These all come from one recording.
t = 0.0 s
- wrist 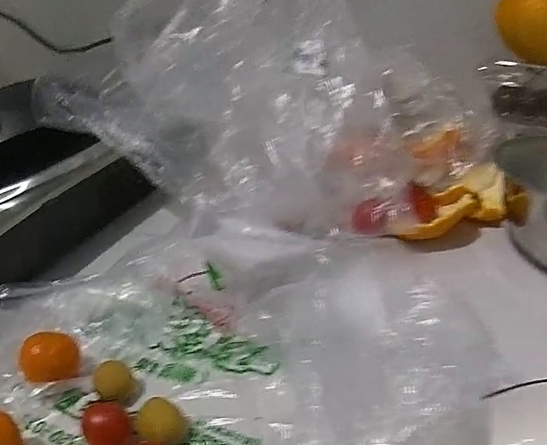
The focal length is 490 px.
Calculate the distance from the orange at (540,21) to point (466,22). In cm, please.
14.8 cm
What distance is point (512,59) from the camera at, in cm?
52.2 cm
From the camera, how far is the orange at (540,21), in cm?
39.0 cm
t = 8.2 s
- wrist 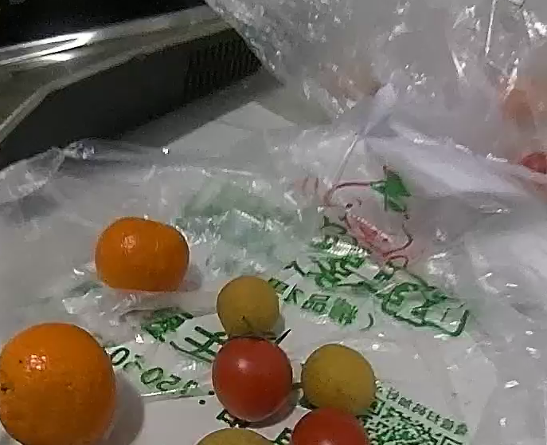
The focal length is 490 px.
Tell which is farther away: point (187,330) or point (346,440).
point (187,330)
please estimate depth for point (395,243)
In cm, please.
23.0 cm
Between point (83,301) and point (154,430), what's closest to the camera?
point (154,430)
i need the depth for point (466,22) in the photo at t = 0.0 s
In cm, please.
52.9 cm
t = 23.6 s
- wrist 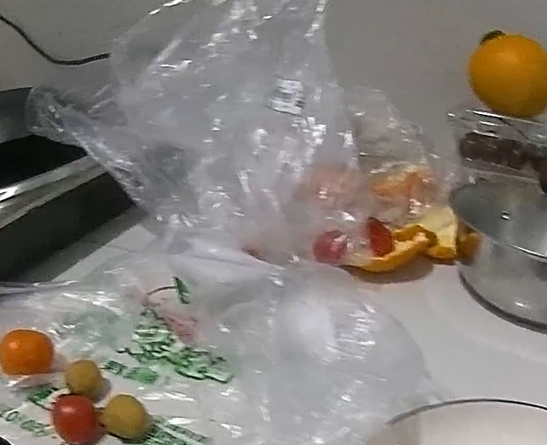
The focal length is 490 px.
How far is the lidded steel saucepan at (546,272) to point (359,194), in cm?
16.4 cm
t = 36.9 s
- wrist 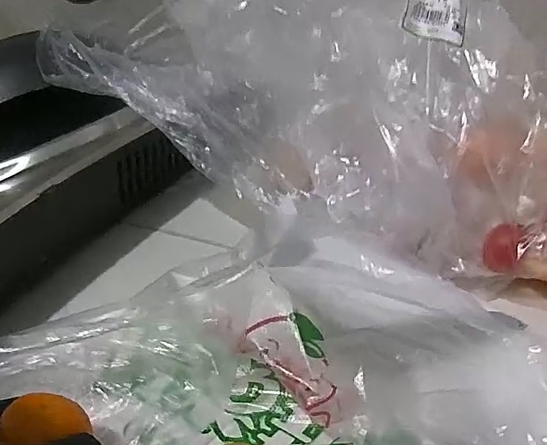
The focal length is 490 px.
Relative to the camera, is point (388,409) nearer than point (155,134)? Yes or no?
yes
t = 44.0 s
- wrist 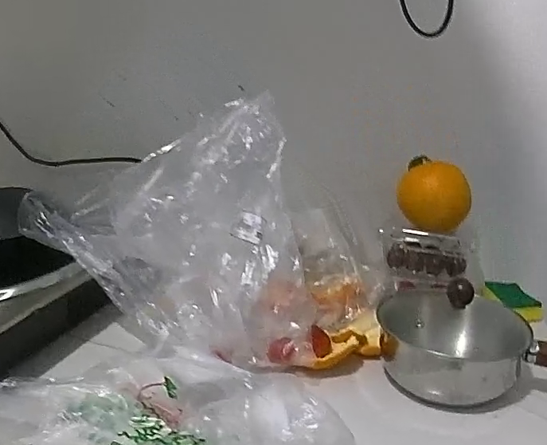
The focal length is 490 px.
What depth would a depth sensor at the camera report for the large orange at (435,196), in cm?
58.5 cm
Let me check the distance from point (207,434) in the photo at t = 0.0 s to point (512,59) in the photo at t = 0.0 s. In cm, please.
53.5 cm
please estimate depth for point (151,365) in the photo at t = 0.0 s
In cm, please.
29.1 cm
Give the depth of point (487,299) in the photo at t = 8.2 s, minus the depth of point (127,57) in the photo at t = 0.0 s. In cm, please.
-15.0 cm
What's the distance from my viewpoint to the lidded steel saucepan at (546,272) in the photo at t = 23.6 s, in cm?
30.4 cm
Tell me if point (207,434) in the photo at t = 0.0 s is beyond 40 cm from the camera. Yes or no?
no
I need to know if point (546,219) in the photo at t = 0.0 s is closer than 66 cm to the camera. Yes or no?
yes
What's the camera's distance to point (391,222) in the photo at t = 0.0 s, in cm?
36.0 cm
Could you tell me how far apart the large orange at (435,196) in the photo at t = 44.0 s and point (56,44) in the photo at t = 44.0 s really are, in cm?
68.6 cm
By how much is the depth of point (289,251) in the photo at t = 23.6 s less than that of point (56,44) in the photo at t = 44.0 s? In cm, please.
39.9 cm
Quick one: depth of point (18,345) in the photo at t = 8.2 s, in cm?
13.7 cm
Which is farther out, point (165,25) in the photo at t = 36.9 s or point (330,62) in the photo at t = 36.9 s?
point (165,25) in the photo at t = 36.9 s
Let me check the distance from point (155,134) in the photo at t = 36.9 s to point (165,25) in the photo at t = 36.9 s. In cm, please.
12.9 cm
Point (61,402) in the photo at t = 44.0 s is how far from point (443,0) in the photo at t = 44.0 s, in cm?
71.3 cm
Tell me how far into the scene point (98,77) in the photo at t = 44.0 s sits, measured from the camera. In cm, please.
79.6 cm
